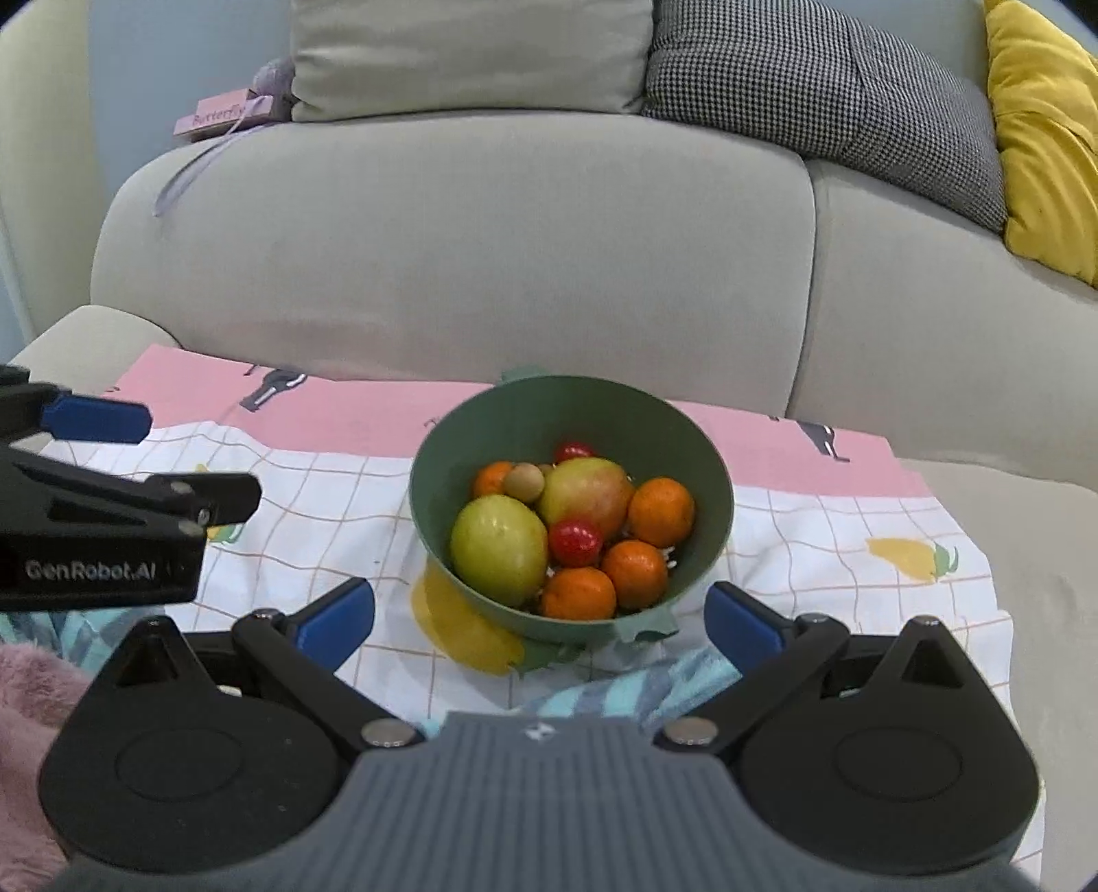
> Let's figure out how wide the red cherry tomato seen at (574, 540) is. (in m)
0.033
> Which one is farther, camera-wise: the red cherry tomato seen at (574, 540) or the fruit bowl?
fruit bowl
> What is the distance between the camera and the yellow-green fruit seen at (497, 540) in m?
0.302
